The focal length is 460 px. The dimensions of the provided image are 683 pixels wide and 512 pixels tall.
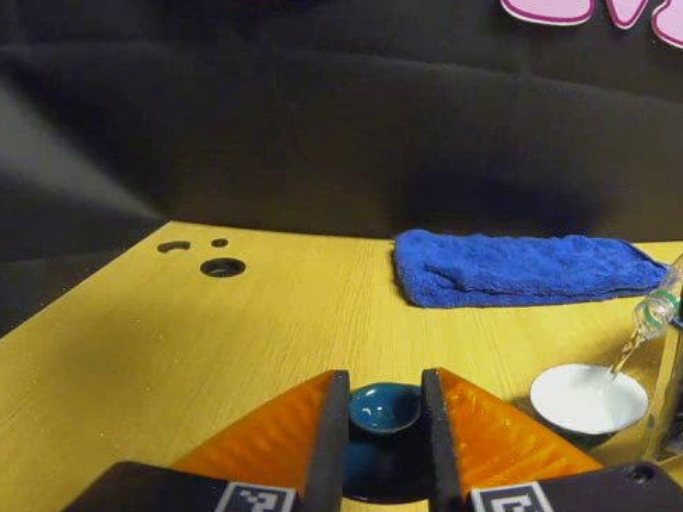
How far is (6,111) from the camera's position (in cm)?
46.8

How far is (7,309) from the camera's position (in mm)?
515

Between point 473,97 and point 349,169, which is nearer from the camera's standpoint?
point 473,97

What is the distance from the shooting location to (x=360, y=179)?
0.564 meters

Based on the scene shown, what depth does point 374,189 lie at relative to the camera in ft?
1.874

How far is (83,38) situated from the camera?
429mm

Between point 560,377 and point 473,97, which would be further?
point 473,97

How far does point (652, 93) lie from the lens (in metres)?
0.434

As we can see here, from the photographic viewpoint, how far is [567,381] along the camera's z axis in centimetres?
28.2

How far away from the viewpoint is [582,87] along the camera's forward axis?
0.447 metres

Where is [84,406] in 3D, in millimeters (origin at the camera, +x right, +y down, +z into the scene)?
(-194, 140, 286)

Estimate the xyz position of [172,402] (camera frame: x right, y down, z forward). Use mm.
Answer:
(-128, 131, 311)

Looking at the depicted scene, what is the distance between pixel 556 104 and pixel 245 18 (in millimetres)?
388

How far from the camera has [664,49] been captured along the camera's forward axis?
0.396 m

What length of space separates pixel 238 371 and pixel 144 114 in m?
0.384

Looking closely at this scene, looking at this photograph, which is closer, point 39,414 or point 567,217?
point 39,414

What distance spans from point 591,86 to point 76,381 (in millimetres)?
640

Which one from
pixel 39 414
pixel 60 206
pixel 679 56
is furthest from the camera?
pixel 60 206

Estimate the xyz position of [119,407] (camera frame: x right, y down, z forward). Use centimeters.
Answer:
(-16.6, 13.7, 29.3)

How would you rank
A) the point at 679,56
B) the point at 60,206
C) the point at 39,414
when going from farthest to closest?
the point at 60,206 → the point at 679,56 → the point at 39,414

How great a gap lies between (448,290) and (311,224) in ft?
0.769

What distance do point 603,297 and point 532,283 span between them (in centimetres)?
9.5

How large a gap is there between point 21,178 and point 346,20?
516 millimetres
